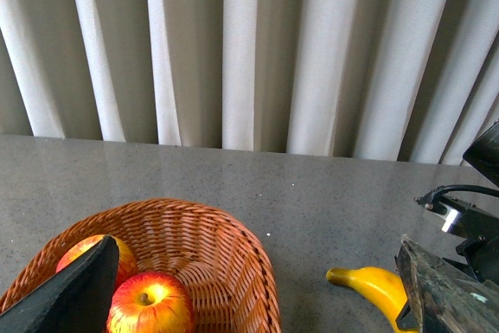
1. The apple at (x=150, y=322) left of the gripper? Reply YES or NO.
YES
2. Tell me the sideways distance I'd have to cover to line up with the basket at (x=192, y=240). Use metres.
Left by 0.045 m
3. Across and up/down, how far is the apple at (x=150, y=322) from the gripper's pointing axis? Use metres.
Left by 0.064 m, down by 0.155 m
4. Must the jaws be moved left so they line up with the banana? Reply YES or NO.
NO
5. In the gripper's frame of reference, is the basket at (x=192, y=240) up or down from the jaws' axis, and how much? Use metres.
Down by 0.200 m
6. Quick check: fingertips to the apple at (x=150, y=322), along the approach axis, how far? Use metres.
About 0.091 m
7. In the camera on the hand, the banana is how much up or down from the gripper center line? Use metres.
Down by 0.194 m
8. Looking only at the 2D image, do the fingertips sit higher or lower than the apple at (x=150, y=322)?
Higher
